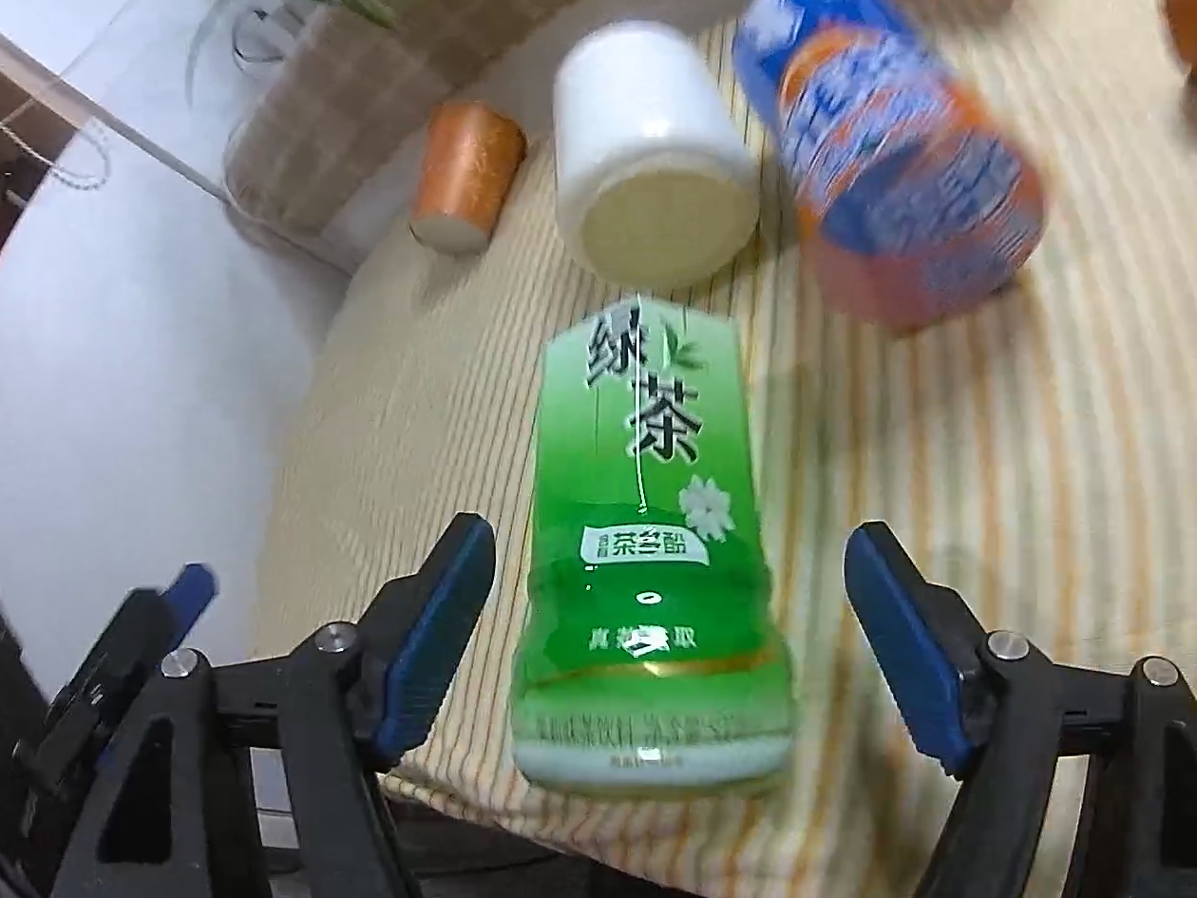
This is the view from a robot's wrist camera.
- A vertical line sweeps across the photo from left to right. Which does it reach last, the white cup at (653,162) or the blue-and-orange Fanta cup at (905,162)?
A) the white cup
B) the blue-and-orange Fanta cup
- B
- Quick one: tapping the blue-and-orange Fanta cup at (905,162) to move it nearer the green tea cup at (648,543). left or right side, as seen in the image?
A) right
B) left
- A
- If you convert top-origin pixel y to y-up coordinates using y' = height - y, which has the smaller y', the green tea cup at (648,543) or the blue-and-orange Fanta cup at (905,162)?
A) the green tea cup
B) the blue-and-orange Fanta cup
- A
- A time-of-flight sensor at the camera times light round trips. Which gives the longer round trip: the blue-and-orange Fanta cup at (905,162) or the white cup at (653,162)?
A) the blue-and-orange Fanta cup
B) the white cup
- B
- When a scanner sweeps this picture from top to bottom, does it reach the white cup at (653,162) earlier than the green tea cup at (648,543)?
A) yes
B) no
- A
